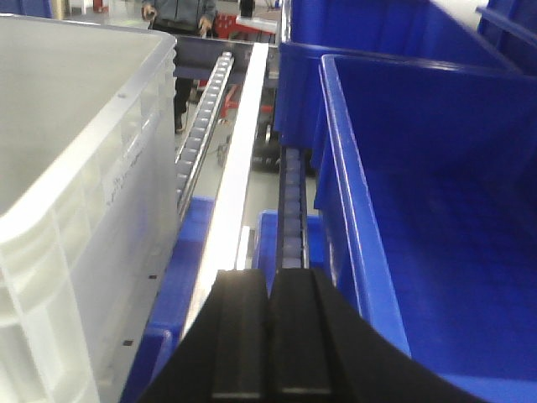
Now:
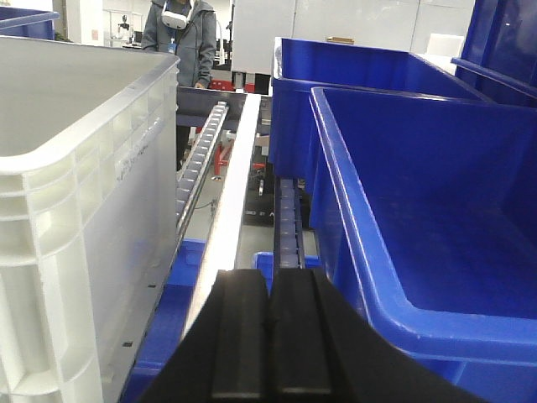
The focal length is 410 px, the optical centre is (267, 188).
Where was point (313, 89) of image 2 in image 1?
[323, 58]
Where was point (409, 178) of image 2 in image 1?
[420, 152]
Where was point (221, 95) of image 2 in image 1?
[225, 45]
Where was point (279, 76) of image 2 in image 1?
[287, 40]
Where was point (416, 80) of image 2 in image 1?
[435, 35]
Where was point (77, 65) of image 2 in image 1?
[64, 44]
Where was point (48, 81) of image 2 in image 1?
[34, 60]
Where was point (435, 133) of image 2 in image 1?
[451, 106]
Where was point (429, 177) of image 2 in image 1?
[440, 152]
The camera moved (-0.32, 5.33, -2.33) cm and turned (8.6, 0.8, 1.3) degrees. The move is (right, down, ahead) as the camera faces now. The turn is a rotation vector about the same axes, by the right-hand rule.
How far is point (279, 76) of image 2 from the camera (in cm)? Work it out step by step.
In image 1: (287, 40)
Lens distortion: small
Without the rotation = (287, 40) rotated by (-8.6, -0.8, -1.3) degrees = (278, 106)
Parallax in y = 106 - 76 = 30 px
Pixels from centre = 106 - 188 = -82 px
Depth = (focal length * move down - pixels from centre * move ahead) / parallax = (410 * 5.33 - (-82) * (-2.33)) / 30 = (2185.3 - 191.06) / 30 = 1994.24 / 30 = 66.5 cm
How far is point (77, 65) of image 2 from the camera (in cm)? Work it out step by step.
In image 1: (64, 44)
Lens distortion: small
Without the rotation = (64, 44) rotated by (-8.6, -0.8, -1.3) degrees = (62, 114)
Parallax in y = 114 - 65 = 49 px
Pixels from centre = 114 - 188 = -74 px
Depth = (focal length * move down - pixels from centre * move ahead) / parallax = (410 * 5.33 - (-74) * (-2.33)) / 49 = (2185.3 - 172.42) / 49 = 2012.88 / 49 = 41.1 cm
